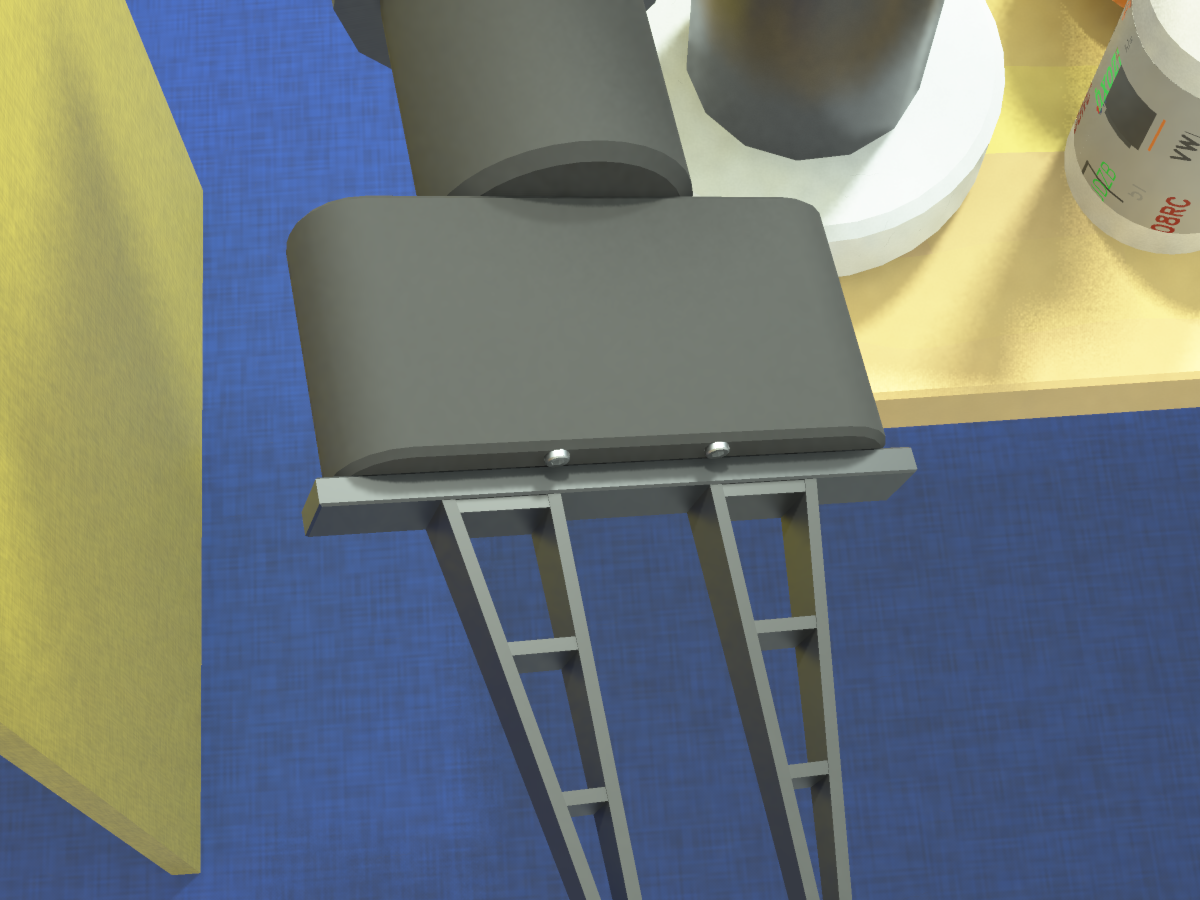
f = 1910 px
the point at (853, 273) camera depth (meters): 0.64
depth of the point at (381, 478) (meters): 0.36
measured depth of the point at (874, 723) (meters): 1.39
